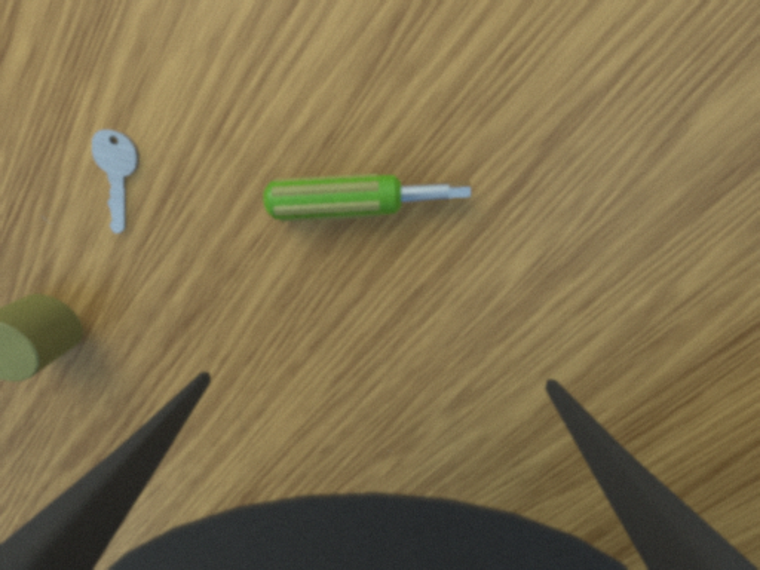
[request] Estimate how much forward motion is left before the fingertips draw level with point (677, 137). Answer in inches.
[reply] Approximately 3.1 inches.
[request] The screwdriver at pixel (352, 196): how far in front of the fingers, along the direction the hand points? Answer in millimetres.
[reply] Approx. 61 millimetres.
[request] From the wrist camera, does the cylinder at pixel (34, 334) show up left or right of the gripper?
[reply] Hmm, left.
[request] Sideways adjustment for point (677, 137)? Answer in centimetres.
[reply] Should be 13.4 centimetres to the right.
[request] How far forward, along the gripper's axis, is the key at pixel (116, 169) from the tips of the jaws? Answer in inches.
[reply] That'd be 3.0 inches.
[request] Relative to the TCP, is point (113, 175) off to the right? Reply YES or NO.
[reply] NO.
